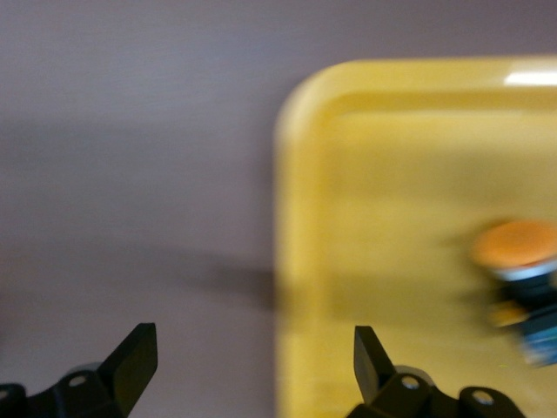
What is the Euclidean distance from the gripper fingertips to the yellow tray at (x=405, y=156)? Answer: 13.0cm
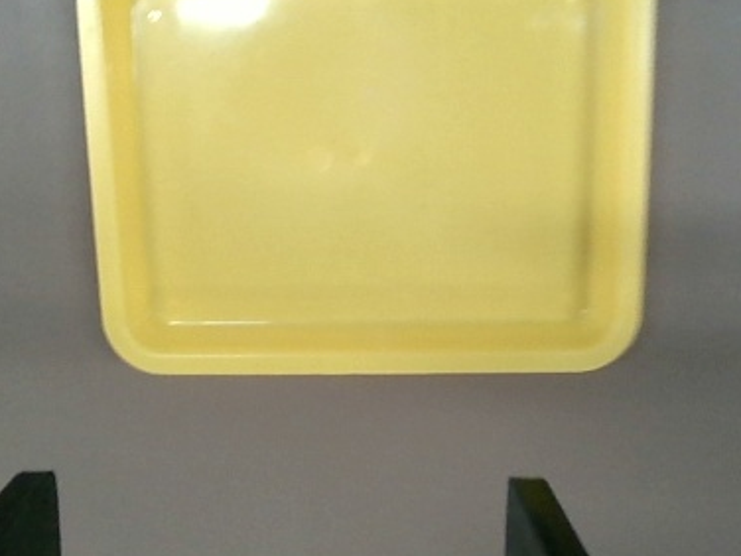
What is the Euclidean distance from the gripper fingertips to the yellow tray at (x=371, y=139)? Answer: 33.5cm
